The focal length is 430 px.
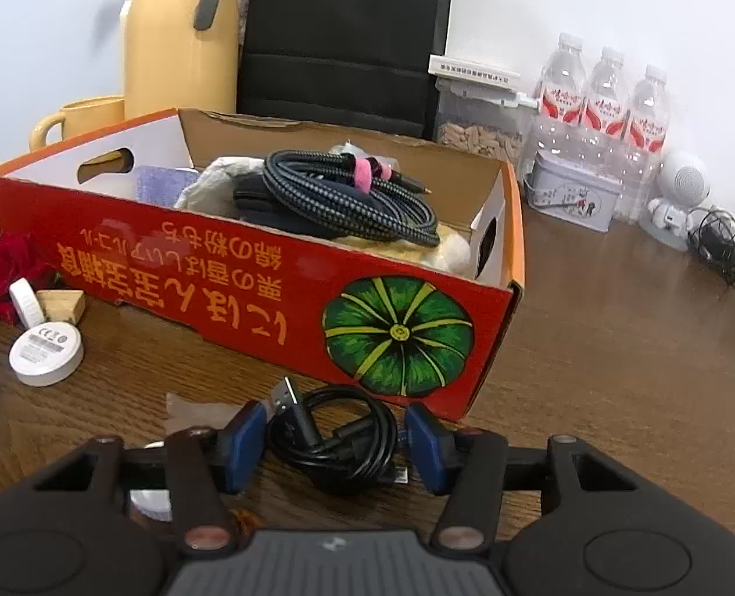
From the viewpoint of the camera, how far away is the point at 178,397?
0.556 ft

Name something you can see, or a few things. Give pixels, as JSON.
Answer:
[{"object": "braided cord", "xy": [349, 204]}, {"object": "coiled black cable", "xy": [336, 441]}]

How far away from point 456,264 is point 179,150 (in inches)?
12.95

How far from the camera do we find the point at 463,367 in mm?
166

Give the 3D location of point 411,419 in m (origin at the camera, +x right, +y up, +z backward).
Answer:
(0.013, -0.035, -0.122)

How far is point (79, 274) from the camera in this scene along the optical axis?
21.1 centimetres

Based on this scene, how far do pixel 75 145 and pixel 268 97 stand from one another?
0.303 meters

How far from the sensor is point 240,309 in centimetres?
18.4

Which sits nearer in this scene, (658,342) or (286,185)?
(286,185)

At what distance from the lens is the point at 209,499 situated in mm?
65

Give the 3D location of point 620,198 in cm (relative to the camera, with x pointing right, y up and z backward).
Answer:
(34.1, 13.4, -49.7)

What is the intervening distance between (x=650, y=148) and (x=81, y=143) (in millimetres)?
635

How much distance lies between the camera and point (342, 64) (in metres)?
0.476

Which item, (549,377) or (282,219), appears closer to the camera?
(282,219)

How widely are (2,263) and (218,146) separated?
0.259 meters

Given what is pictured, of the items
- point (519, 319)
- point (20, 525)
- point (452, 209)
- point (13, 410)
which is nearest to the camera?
point (20, 525)

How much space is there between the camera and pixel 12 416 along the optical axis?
0.457ft

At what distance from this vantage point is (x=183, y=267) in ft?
0.595
